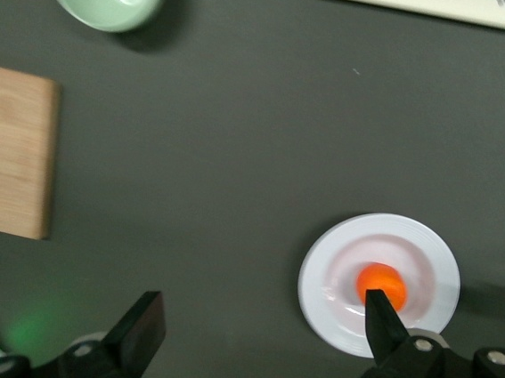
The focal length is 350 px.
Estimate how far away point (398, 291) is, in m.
0.455
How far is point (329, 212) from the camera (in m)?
0.497
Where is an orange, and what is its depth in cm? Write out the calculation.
Pixel: (378, 276)
Opposite edges: (356, 280), (406, 290)
Span in the image = sqrt((406 - 356)^2 + (290 - 280)^2) = 51 px
Physical span: about 6.8 cm
Distance = focal length * physical span / span in the image = 350 * 6.8 / 51 = 46.7 cm
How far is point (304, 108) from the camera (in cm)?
47.3
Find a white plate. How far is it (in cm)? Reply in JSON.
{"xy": [393, 240], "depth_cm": 48.1}
